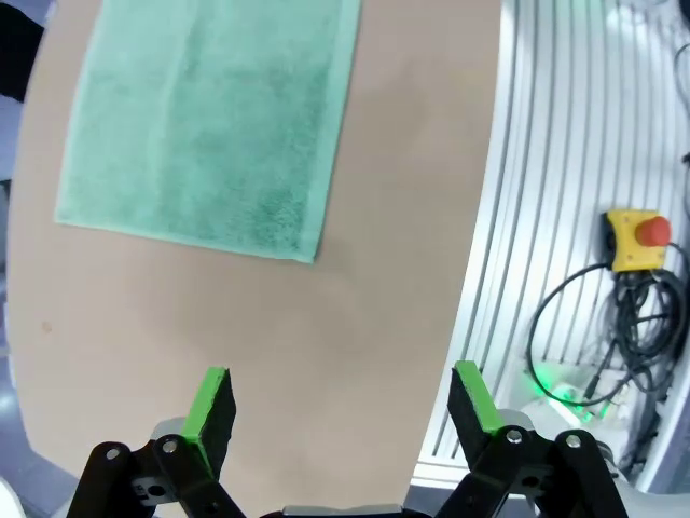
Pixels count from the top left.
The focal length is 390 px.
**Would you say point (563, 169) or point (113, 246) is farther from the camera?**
point (563, 169)

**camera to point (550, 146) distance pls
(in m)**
0.452

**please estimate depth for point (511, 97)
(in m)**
0.450

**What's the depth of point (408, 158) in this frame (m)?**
0.344

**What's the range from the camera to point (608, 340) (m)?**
0.475

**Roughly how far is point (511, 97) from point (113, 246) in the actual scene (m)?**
0.521

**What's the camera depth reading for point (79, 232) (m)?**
0.389

